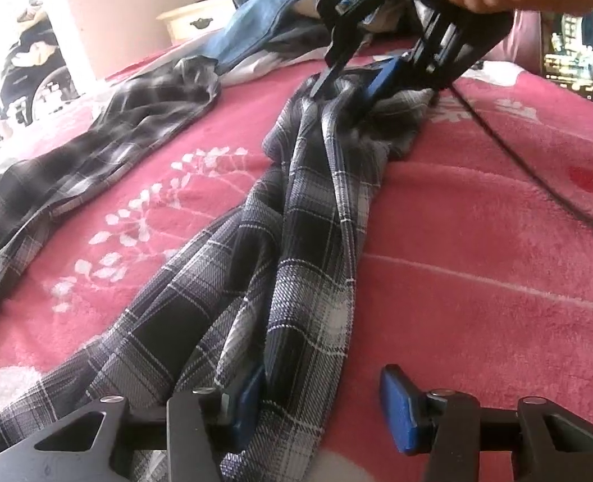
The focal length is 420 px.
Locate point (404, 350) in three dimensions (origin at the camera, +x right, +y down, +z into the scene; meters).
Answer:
(0.042, 0.042, 0.157)

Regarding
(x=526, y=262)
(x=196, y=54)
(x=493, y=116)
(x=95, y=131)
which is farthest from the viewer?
(x=196, y=54)

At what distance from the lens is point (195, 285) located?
0.583ft

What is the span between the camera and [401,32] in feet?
1.700

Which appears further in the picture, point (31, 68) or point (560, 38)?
point (31, 68)

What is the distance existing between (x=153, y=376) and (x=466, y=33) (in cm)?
24.5

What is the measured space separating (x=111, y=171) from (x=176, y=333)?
0.243m

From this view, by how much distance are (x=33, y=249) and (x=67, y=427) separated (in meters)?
0.261

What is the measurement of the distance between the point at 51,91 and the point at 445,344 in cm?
196.7

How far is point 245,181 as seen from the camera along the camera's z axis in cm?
27.9

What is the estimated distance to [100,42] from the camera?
139.2 centimetres

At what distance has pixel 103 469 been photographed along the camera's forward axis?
0.060 meters

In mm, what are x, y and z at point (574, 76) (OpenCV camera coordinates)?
(255, -162, 311)

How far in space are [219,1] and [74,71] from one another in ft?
2.242

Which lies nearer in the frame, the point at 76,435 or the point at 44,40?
the point at 76,435

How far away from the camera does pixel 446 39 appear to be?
0.234 m

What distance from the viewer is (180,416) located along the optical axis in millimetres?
83

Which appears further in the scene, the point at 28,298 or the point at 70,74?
the point at 70,74

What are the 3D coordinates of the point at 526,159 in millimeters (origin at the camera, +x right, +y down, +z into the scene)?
(145, -55, 238)

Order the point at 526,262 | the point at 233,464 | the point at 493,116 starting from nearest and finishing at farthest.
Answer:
the point at 233,464
the point at 526,262
the point at 493,116

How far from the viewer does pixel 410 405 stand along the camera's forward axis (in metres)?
0.094

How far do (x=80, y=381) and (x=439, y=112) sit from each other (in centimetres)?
29.8

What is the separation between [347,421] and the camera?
0.457ft
